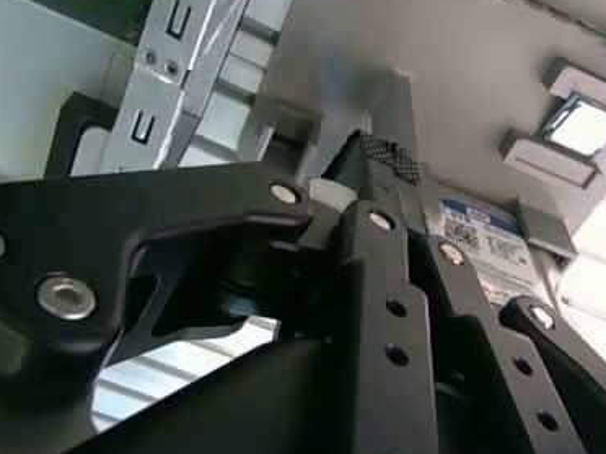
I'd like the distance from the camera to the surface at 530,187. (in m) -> 0.387 metres
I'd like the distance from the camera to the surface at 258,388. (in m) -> 0.082 metres
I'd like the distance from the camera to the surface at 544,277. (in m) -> 0.344 metres
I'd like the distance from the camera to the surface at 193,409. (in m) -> 0.075 metres
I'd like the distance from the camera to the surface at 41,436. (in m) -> 0.072 metres
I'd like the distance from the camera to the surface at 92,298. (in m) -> 0.077 metres
